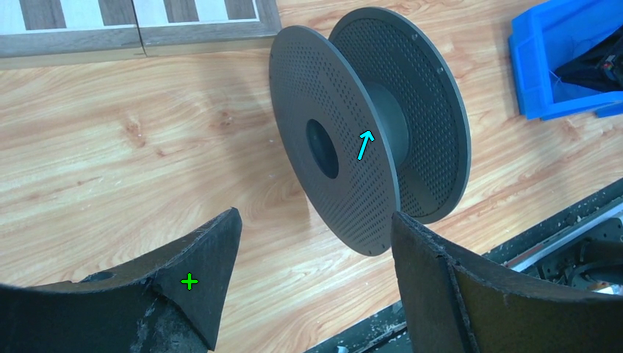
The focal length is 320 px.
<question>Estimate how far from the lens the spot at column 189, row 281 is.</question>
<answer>Approximately 9.0 cm.</answer>
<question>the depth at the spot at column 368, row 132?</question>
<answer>I'd estimate 19.1 cm.</answer>
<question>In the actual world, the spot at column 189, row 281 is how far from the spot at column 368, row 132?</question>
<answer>13.4 cm</answer>
